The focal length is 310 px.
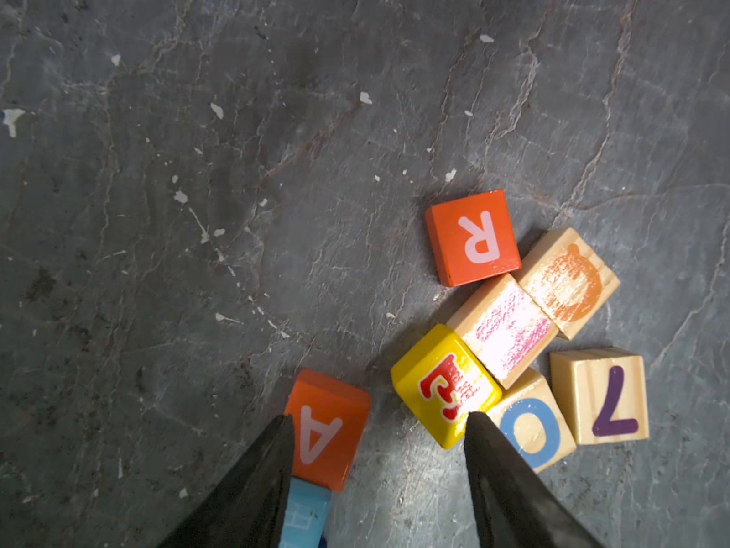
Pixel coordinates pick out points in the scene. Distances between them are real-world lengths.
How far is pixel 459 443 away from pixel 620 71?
0.166 m

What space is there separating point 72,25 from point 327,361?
163 millimetres

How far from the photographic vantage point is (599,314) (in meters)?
0.127

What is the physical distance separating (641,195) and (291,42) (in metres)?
0.163

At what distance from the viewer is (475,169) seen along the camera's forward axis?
12.6 centimetres

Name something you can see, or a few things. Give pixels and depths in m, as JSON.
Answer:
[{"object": "pink-scribbled block", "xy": [505, 329], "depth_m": 0.112}, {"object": "blue block", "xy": [306, 514], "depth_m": 0.109}]

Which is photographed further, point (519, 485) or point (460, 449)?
point (460, 449)

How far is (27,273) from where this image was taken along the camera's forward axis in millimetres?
126

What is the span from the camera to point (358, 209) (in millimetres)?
126

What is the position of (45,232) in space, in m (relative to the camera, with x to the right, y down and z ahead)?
(-0.125, -0.015, 0.126)

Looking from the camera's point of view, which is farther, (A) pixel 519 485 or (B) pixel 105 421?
(B) pixel 105 421

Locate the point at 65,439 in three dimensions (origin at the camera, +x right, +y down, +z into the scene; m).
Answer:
(-0.115, 0.059, 0.126)

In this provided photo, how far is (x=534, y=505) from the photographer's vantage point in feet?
0.198

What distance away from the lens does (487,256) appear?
11.1 centimetres

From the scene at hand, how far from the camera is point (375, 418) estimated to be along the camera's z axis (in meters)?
0.126

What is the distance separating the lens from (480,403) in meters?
0.108

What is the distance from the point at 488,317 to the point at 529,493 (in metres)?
0.057
